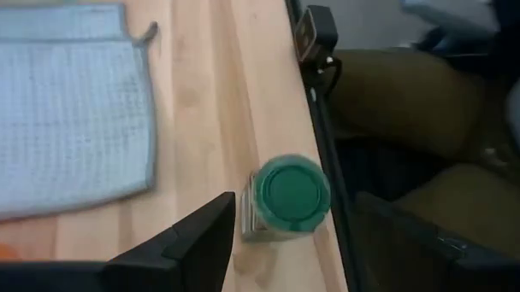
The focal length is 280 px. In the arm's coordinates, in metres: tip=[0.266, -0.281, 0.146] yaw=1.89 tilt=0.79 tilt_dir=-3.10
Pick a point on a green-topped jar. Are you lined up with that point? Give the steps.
Green-topped jar: at (286, 197)
Spot straight below the gripper: (269, 220)
Offset right in the image: about 0.009 m
Offset up in the image: about 0.013 m
Image right, in the arm's axes = (cos(yaw), sin(yaw)) = (cos(1.89), sin(1.89)) = (-0.314, 0.949)
Image up, in the arm's axes = (-sin(yaw), cos(yaw)) = (-0.949, -0.314)
Move = offset right * image right + offset up * image up = 0.009 * (-0.314, 0.949) + 0.013 * (-0.949, -0.314) = (-0.015, 0.004) m
Goal = tip + move = (0.266, -0.281) + (-0.015, 0.004) = (0.251, -0.277) m
Distance to move = sqrt((-0.015)^2 + 0.004^2) = 0.016 m
Lined up (within 0.02 m)? 0.016 < 0.02, so yes
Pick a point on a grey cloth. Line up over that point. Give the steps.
Grey cloth: at (75, 131)
Spot straight below the gripper: (269, 220)
Offset right in the image: about -0.149 m
Offset up in the image: about 0.088 m
Image right, in the arm's axes = (cos(yaw), sin(yaw)) = (cos(1.89), sin(1.89)) = (-0.314, 0.949)
Image up, in the arm's axes = (-sin(yaw), cos(yaw)) = (-0.949, -0.314)
Move = offset right * image right + offset up * image up = -0.149 * (-0.314, 0.949) + 0.088 * (-0.949, -0.314) = (-0.037, -0.169) m
Goal = tip + move = (0.266, -0.281) + (-0.037, -0.169) = (0.229, -0.450) m
Distance to move = sqrt((-0.037)^2 + (-0.169)^2) = 0.173 m
Lined up before the move (within 0.02 m)? 0.173 >= 0.02, so no
